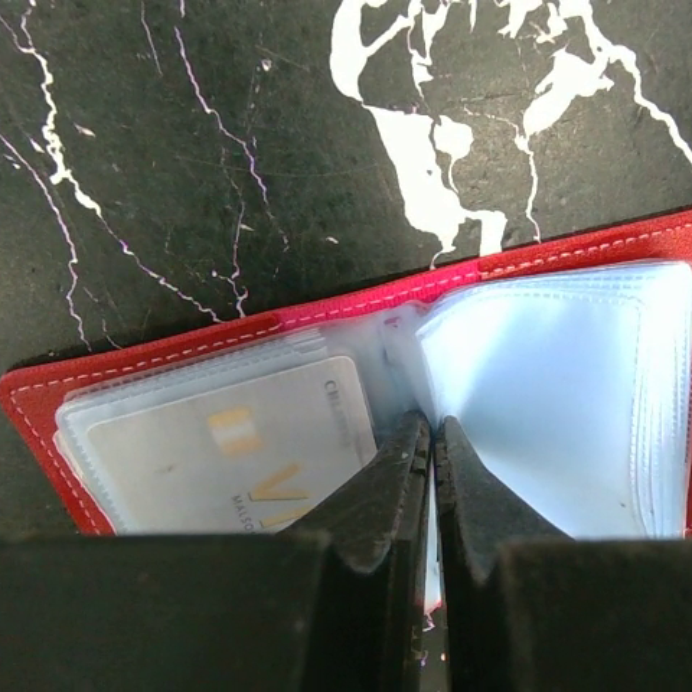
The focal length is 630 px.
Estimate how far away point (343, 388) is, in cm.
13.4
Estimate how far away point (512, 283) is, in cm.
13.5
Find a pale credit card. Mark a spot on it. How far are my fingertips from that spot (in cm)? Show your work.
Where the fingertips would meet: pixel (429, 426), depth ≈ 14.9 cm
Pale credit card: pixel (219, 462), depth ≈ 13.4 cm
Ahead = object depth − fingertip depth = 13.4 − 14.9 = -1.5 cm
Right of the fingertips ≈ -4.5 cm
Down from the fingertips ≈ 0.6 cm
Straight-line distance = √(ahead² + right² + down²) = √((-1.5)² + (-4.5)² + 0.6²) = 4.8 cm
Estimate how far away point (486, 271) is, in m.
0.134
